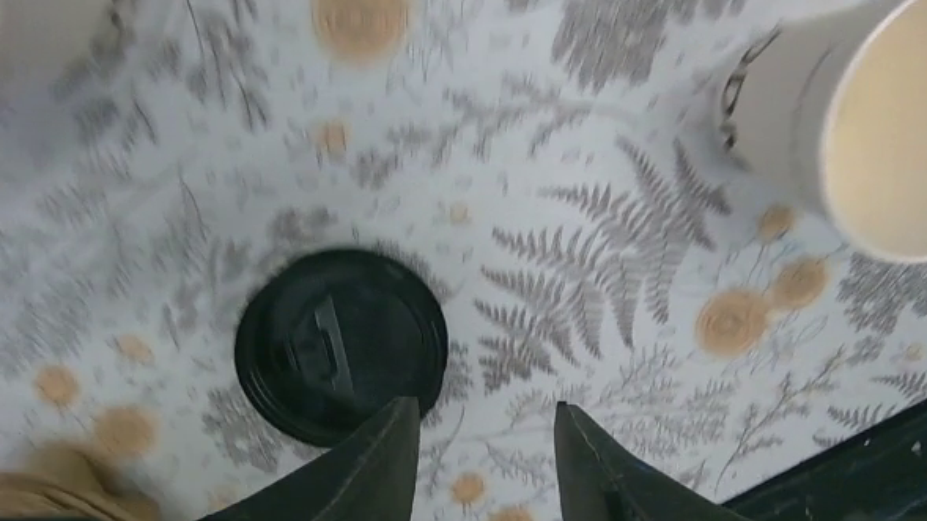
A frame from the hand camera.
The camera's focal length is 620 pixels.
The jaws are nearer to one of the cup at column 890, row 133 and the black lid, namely the black lid.
